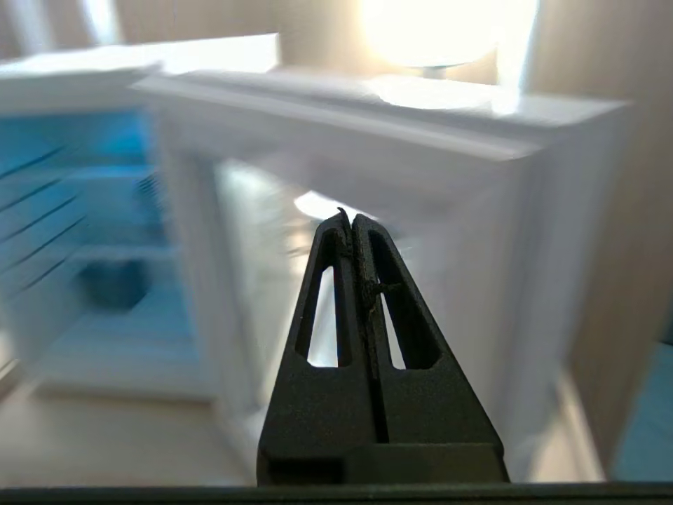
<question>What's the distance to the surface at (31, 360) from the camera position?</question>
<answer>687 mm</answer>
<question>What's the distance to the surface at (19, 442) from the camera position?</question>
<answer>632 mm</answer>
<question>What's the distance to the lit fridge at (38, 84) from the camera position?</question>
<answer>454 mm</answer>
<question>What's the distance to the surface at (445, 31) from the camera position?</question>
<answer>701 mm</answer>
